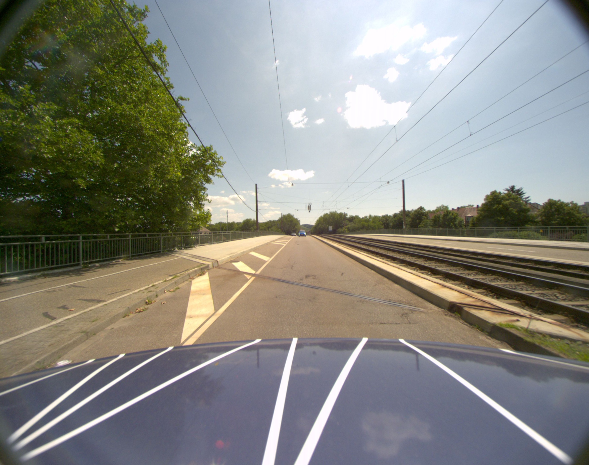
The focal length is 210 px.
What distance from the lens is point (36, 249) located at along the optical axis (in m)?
7.09

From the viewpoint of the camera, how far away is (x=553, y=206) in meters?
54.2

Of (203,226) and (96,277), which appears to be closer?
(96,277)

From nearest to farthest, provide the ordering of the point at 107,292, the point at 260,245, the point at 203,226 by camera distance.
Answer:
1. the point at 107,292
2. the point at 203,226
3. the point at 260,245

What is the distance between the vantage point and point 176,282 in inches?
253

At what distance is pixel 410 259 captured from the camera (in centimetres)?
936

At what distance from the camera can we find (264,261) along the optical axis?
36.6 ft

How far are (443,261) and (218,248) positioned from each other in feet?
46.8

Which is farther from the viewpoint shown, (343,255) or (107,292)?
(343,255)

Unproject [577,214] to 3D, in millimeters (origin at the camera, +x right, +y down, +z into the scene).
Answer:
(73305, -5272, 53705)

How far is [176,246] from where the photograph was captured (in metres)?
17.1

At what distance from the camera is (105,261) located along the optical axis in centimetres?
892

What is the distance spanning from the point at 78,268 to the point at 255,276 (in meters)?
7.72

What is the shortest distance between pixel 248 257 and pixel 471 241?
65.7ft

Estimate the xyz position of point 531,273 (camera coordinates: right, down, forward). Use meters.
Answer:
(6.46, 1.05, 5.65)

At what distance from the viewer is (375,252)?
1117 centimetres

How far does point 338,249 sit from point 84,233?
13329 mm

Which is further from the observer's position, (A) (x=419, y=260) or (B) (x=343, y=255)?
(B) (x=343, y=255)

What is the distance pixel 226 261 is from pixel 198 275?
291 centimetres

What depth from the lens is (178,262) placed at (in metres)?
9.69

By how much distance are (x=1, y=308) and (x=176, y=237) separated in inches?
432

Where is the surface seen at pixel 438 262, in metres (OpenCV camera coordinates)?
(5.66, 1.09, 8.23)

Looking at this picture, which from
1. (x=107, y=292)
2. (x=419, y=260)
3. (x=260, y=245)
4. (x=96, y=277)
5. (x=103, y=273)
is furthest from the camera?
(x=260, y=245)
